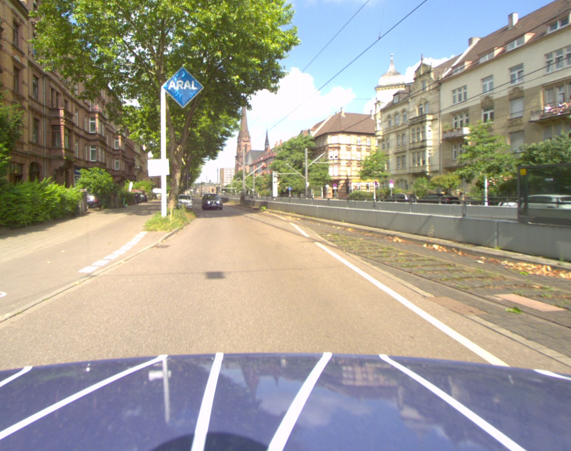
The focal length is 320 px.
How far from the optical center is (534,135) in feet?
120

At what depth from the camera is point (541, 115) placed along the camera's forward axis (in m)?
34.8

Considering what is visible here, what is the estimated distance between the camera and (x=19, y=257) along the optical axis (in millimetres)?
7094

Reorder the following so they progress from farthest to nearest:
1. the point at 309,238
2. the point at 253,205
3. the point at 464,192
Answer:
the point at 464,192
the point at 253,205
the point at 309,238

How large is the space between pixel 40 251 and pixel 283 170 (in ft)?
229

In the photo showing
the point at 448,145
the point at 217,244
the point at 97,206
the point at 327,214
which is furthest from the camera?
the point at 448,145

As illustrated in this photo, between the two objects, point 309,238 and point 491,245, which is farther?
point 309,238

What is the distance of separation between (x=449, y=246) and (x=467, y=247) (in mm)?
532

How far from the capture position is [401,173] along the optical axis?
54834 mm

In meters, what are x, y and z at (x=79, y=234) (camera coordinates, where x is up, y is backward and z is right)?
(-0.41, -10.97, -7.91)

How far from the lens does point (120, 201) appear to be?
28.3 m

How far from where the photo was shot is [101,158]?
1521 inches

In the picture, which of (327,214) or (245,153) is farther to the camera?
(245,153)

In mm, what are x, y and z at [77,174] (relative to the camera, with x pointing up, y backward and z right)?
(5756, -32493, -24111)

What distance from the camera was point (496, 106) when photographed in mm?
39574

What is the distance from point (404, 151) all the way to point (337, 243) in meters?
47.1

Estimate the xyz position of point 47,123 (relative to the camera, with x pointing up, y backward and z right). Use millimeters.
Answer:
(8999, -24089, -21254)

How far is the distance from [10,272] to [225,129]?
3496 cm

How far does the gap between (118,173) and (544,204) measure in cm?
5405

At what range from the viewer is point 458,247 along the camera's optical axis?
375 inches

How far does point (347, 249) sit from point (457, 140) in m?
41.0

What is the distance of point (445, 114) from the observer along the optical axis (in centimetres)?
4599

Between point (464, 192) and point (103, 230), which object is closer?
point (103, 230)
